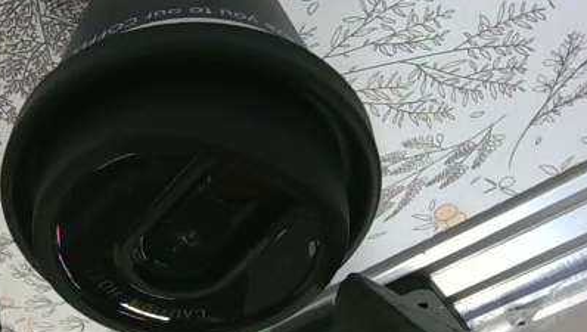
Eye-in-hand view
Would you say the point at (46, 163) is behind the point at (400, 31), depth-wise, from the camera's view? no
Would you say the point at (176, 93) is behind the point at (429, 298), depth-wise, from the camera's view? no
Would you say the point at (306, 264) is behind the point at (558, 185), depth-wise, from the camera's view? no
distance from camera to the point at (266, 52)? approx. 0.128 meters
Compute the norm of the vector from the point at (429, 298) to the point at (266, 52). approx. 0.246 meters
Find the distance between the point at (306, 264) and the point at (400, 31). approx. 0.135 meters
